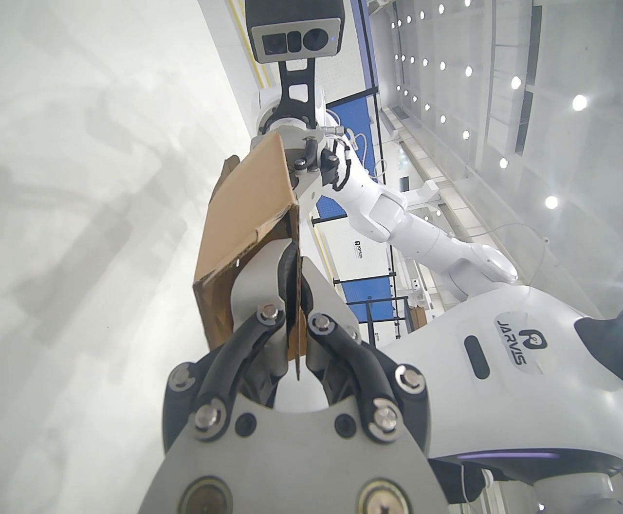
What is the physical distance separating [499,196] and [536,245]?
1.173 metres

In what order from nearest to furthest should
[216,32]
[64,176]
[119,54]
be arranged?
[64,176]
[119,54]
[216,32]

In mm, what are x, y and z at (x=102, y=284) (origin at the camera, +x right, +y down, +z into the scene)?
(-195, 23, 225)

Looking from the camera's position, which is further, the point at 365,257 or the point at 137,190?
the point at 365,257

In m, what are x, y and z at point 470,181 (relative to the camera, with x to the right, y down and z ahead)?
(3.760, -1.726, 4.908)

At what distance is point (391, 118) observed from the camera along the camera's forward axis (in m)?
6.411

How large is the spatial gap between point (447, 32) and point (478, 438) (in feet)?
22.626

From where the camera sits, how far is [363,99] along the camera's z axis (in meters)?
2.361

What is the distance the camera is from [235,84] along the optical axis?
189.9 cm

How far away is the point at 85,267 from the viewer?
0.694ft

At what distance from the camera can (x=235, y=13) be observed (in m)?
2.096

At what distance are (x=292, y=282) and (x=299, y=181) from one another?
0.091 meters

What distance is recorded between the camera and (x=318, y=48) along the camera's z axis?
164 mm

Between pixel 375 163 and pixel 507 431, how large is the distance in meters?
2.876

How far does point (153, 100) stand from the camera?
12.38 inches

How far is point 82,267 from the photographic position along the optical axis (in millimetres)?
209

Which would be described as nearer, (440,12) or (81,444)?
(81,444)

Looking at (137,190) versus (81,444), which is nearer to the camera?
(81,444)

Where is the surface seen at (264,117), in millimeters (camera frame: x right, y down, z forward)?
(-37, -162, 258)

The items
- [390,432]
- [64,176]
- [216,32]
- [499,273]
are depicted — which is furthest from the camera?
[216,32]

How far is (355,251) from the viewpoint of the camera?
378.5 cm

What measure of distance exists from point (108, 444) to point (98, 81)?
0.378m

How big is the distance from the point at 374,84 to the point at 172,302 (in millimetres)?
2847
